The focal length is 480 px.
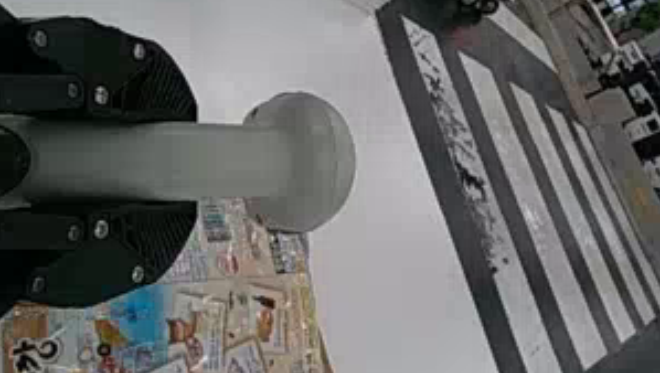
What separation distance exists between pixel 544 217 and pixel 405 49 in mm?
1579

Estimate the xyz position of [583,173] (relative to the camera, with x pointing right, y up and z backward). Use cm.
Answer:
(259.6, 13.7, -479.2)

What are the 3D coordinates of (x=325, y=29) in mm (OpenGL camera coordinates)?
(-6, 210, -631)

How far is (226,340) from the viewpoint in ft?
0.926

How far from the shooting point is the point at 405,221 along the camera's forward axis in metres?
0.579

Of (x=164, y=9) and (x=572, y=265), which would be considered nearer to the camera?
(x=164, y=9)

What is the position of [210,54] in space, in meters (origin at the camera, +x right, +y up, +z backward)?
(-0.114, 0.127, -0.455)

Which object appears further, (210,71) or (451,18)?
(451,18)

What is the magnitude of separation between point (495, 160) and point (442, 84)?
24.03 inches

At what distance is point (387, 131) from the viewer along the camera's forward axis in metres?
0.639

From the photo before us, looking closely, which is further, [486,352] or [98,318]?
[486,352]

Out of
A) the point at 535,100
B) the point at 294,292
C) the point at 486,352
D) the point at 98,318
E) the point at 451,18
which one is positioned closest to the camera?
the point at 98,318

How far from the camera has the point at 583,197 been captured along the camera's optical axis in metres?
4.388

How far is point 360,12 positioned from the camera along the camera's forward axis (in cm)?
73.3

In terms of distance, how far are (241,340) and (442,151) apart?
237.2cm

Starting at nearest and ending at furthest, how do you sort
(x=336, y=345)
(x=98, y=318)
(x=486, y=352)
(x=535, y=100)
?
(x=98, y=318) < (x=336, y=345) < (x=486, y=352) < (x=535, y=100)

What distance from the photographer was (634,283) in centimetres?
444.4

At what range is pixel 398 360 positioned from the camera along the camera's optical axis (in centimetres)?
47.0

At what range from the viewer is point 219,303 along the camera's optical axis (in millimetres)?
288

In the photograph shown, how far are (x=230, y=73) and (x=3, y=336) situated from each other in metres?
0.302

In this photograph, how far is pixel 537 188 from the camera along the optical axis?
3.471 meters

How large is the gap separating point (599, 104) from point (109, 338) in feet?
22.441

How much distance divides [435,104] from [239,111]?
242.0 cm
